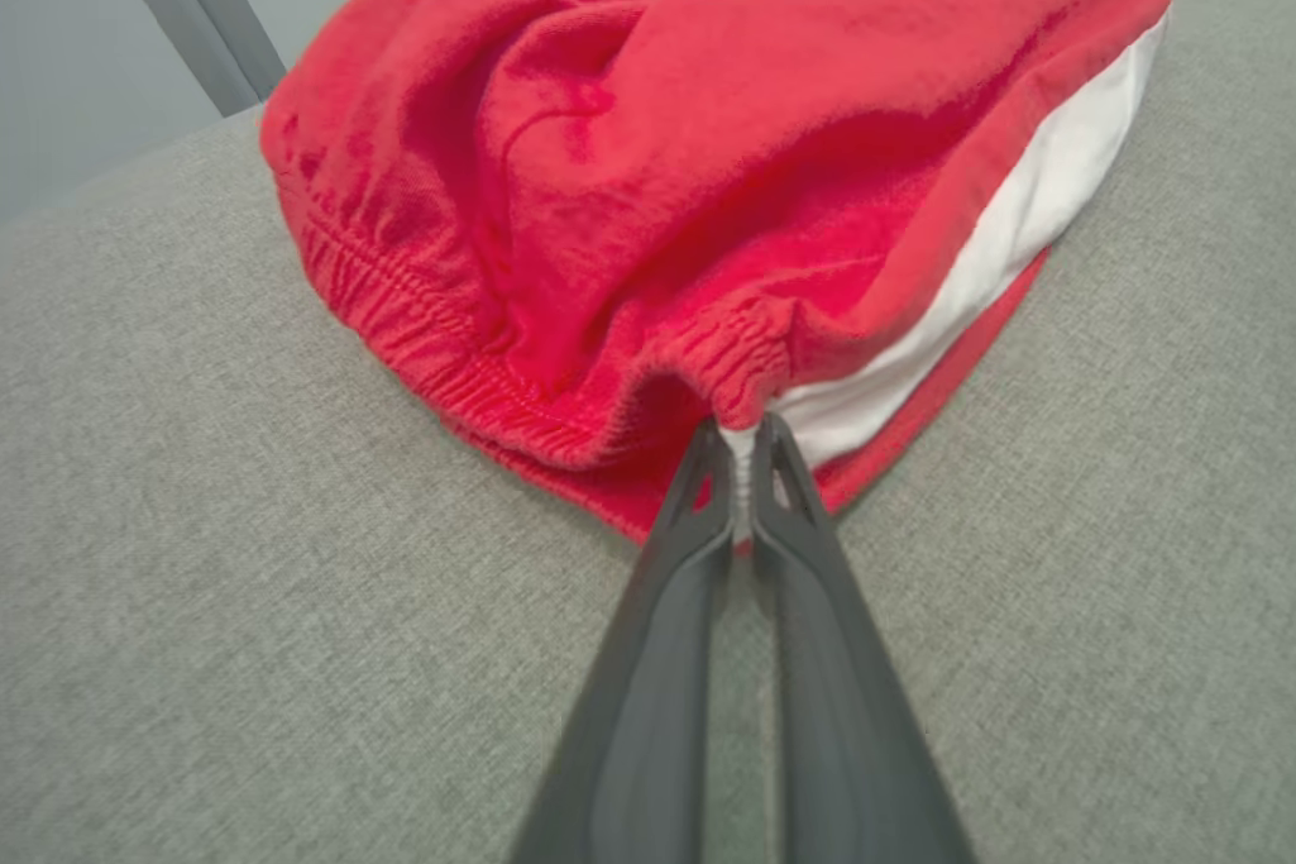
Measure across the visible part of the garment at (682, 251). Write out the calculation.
True span ~ 18.8 cm
Opposite edges: (301, 251), (1042, 251)
Apparent span = 1042 - 301 = 741 px
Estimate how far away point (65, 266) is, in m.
0.201
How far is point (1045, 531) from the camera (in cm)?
13.7
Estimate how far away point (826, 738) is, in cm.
5.9
